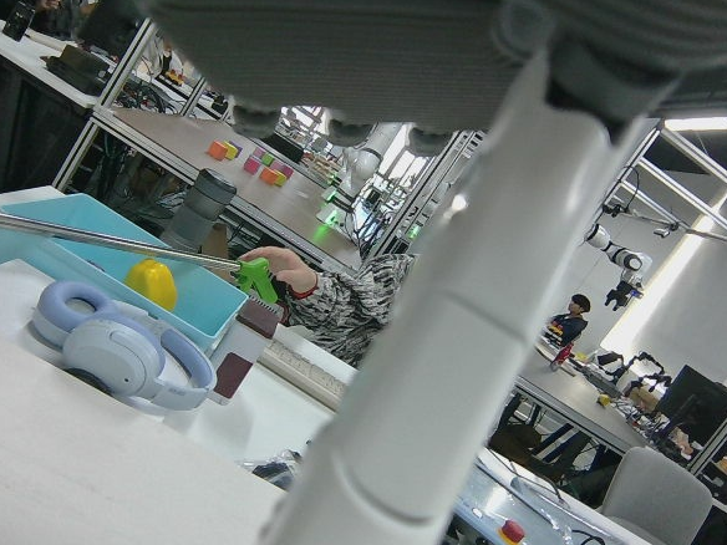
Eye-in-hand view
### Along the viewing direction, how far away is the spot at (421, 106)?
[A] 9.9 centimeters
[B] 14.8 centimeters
A

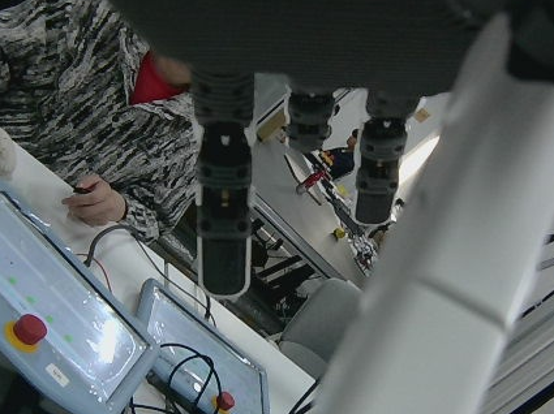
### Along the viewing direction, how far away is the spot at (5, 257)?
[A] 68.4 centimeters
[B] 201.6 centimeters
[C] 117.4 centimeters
A

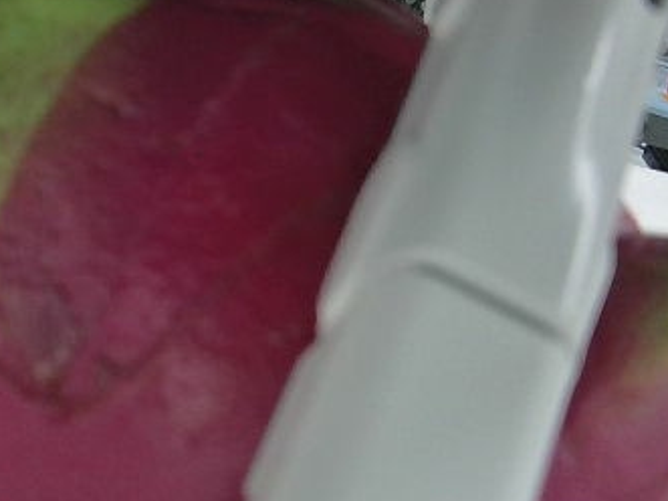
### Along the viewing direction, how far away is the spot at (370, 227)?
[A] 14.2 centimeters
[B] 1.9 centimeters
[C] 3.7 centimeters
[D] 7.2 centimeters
D

